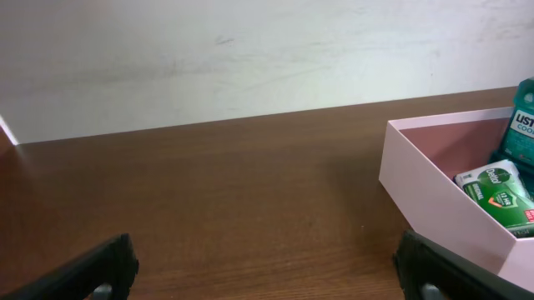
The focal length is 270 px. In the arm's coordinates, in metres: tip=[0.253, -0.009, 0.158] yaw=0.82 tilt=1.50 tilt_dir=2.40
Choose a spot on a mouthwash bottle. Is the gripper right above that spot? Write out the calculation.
Mouthwash bottle: at (516, 148)
Where the gripper would land: below the picture
Offset right in the picture ≈ 0.296 m
Offset up in the picture ≈ 0.222 m
Picture right, in the arm's axes = (cos(yaw), sin(yaw)) = (cos(0.82), sin(0.82)) = (0.682, 0.731)
Picture up, in the arm's axes = (-sin(yaw), cos(yaw)) = (-0.731, 0.682)
Move = offset right × picture right + offset up × picture up = 0.296 × (0.682, 0.731) + 0.222 × (-0.731, 0.682) = (0.040, 0.368) m
New position = tip + move = (0.253, -0.009) + (0.040, 0.368) = (0.293, 0.359) m
Distance to move = √(0.040² + 0.368²) = 0.370 m
Lined up (within 0.02 m)? 0.370 ≥ 0.02, so no
